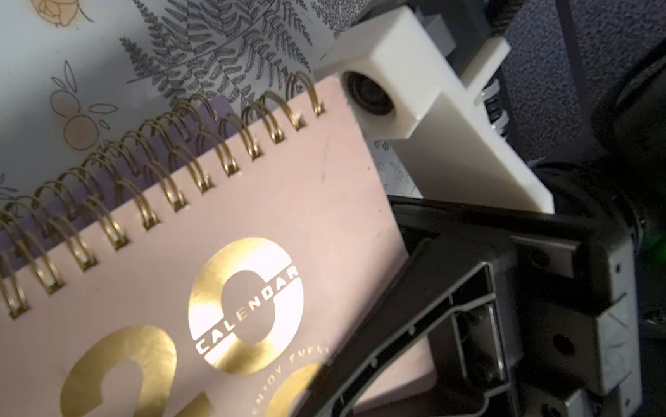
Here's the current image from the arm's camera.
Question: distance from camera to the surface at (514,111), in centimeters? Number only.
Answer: 66

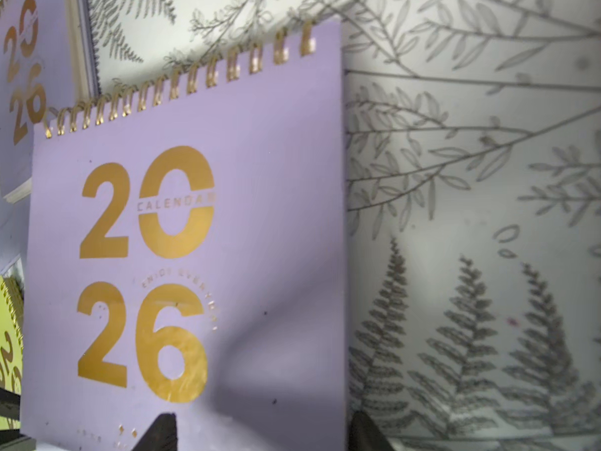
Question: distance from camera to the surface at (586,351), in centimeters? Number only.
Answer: 8

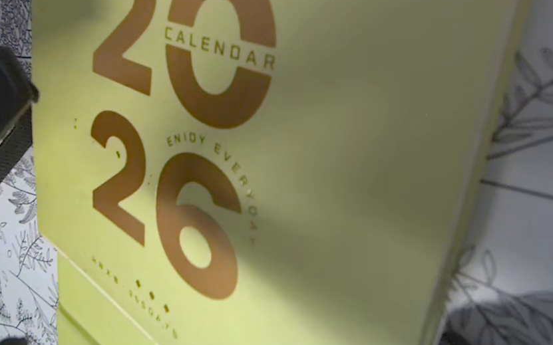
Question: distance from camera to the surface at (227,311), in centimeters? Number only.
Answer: 14

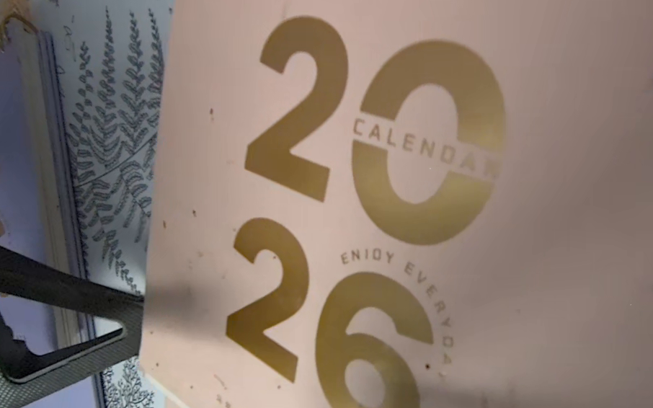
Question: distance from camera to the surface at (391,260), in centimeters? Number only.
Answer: 11

